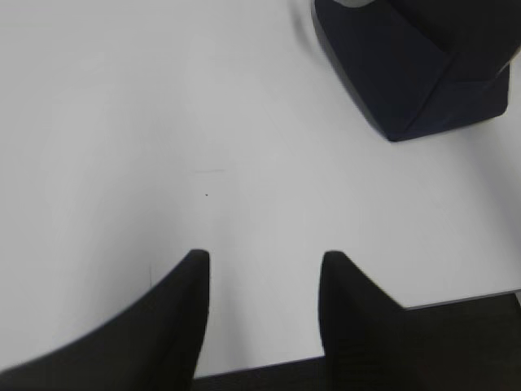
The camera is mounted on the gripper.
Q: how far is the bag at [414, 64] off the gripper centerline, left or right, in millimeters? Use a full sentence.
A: To line the gripper up with the bag at [414, 64], it needs to move 132 millimeters right.
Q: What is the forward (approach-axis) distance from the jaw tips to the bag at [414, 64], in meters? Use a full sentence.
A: Along the tool axis, the bag at [414, 64] sits beyond the tool tip by 0.269 meters.
